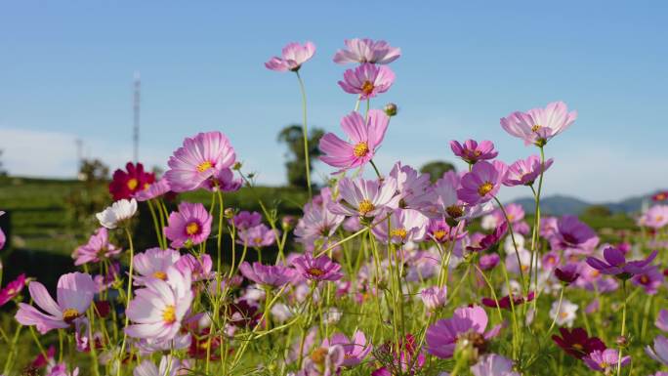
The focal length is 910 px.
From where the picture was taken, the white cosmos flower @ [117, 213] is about 1.098 m away.
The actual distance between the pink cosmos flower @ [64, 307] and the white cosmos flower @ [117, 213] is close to 0.200 m.
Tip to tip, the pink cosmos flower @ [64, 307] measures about 0.084 m.
